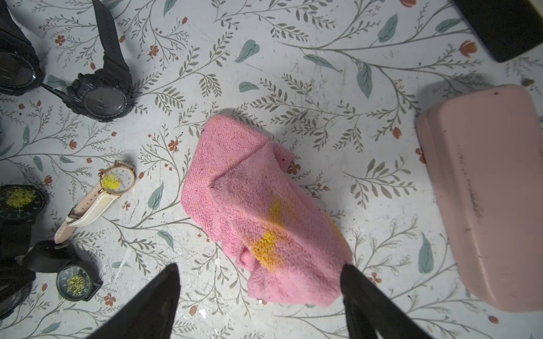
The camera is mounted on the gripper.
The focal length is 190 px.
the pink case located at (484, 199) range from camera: 6 in
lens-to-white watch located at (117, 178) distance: 8 in
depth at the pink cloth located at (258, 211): 6 in
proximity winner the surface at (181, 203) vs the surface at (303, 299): the surface at (303, 299)
